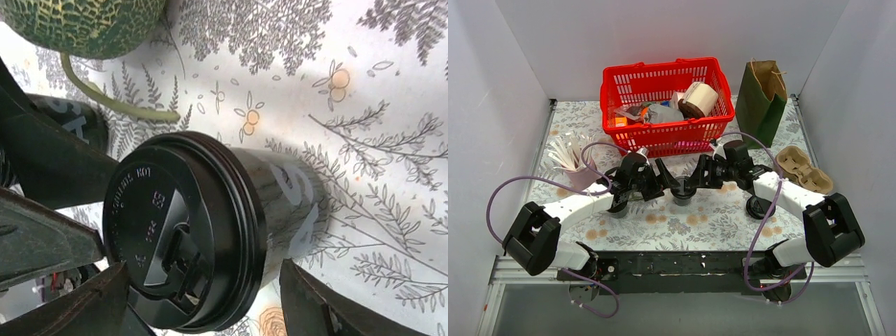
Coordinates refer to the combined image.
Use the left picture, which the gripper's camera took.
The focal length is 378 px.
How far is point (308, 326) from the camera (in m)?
0.109
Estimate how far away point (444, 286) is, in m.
0.181
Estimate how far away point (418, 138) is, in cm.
17.7
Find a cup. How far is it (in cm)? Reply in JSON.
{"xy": [188, 242], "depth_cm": 14.7}
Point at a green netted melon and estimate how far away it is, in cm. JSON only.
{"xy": [73, 16], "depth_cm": 21.1}
